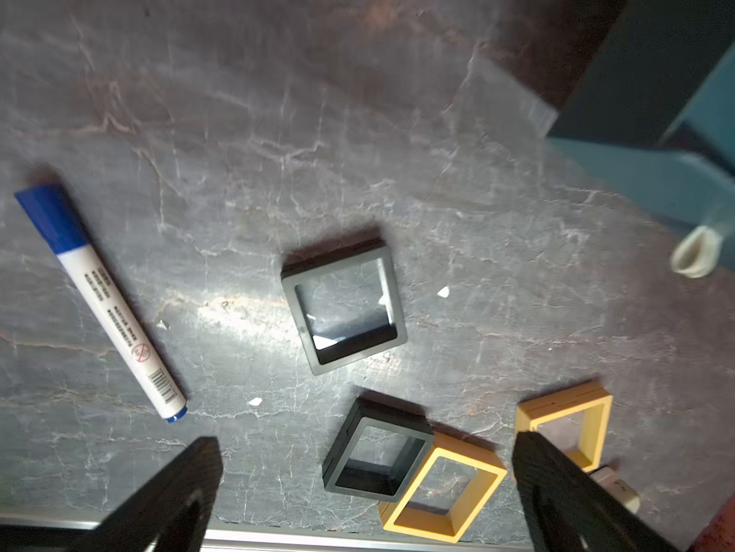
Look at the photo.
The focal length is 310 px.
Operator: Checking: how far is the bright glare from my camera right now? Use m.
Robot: 0.203 m.
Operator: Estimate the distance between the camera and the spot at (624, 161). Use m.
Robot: 0.131 m.
